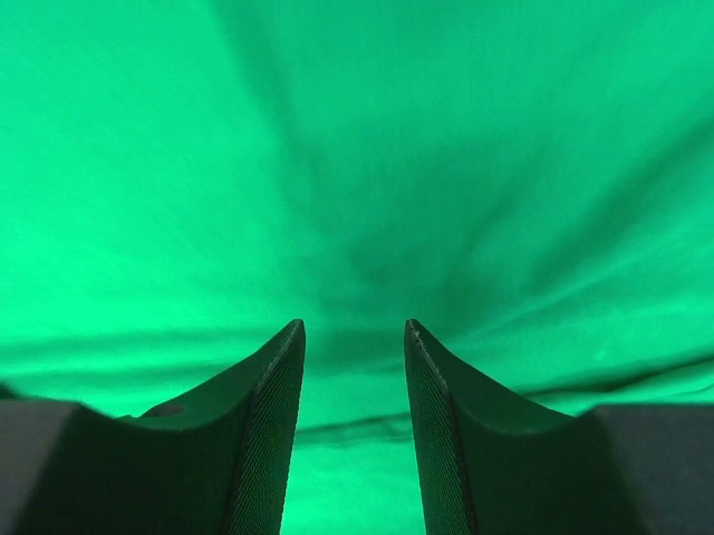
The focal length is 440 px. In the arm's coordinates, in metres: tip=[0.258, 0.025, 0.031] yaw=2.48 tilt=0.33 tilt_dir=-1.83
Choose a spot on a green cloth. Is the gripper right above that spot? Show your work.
Green cloth: at (227, 169)
Going straight down, the gripper lands at: (360, 296)
Gap right in the image ≈ -0.045 m
Gap up in the image ≈ 0.048 m
Image right, in the arm's axes = (cos(yaw), sin(yaw)) = (cos(2.48), sin(2.48)) = (-0.789, 0.614)
Image up, in the arm's axes = (-sin(yaw), cos(yaw)) = (-0.614, -0.789)
Move = gap right × image right + gap up × image up = -0.045 × (-0.789, 0.614) + 0.048 × (-0.614, -0.789) = (0.006, -0.066) m
New position = tip + move = (0.258, 0.025) + (0.006, -0.066) = (0.264, -0.041) m
Length of the move = √(0.006² + (-0.066)²) = 0.066 m
Lined up (within 0.02 m)? 0.066 ≥ 0.02, so no
